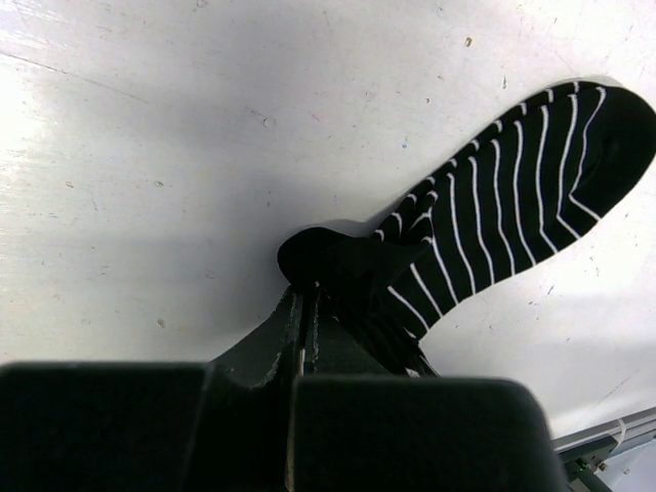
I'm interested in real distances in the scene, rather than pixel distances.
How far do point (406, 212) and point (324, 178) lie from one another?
0.128ft

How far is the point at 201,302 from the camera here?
0.142 m

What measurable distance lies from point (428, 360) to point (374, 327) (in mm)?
70

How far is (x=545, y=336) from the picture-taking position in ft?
0.898

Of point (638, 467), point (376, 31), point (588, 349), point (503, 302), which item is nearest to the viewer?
point (376, 31)

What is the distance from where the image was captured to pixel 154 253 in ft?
0.412

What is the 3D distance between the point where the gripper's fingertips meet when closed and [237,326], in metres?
0.031

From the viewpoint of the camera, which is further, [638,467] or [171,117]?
[638,467]

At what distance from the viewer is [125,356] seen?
0.139 metres

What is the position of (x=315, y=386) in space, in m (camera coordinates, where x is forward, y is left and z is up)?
(0.033, 0.001, -0.011)

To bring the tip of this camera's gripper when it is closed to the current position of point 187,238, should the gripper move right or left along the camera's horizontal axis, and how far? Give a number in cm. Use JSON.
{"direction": "left", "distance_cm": 3.9}

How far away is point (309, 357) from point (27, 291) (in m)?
0.089

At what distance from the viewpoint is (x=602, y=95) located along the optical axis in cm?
16.9

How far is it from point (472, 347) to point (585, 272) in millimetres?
91

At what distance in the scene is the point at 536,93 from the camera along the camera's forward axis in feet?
0.525

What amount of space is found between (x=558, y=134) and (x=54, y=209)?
0.617 ft

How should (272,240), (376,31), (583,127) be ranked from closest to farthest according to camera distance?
(376,31) → (272,240) → (583,127)

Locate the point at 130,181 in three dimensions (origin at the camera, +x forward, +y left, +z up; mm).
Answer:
(112, 55, 19)

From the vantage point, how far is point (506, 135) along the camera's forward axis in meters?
0.160

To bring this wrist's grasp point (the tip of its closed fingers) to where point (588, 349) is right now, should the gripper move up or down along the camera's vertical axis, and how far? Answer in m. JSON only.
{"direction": "down", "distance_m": 0.063}

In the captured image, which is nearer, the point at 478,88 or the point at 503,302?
the point at 478,88

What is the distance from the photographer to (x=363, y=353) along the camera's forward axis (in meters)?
0.087

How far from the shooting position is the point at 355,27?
0.385 ft

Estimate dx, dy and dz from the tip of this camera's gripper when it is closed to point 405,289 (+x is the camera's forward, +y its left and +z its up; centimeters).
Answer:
(3.0, -4.1, -0.1)

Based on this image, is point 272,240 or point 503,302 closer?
point 272,240

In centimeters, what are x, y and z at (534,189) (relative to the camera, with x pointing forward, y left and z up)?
(18.2, -9.5, 2.7)

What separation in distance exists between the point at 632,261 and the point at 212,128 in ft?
0.971
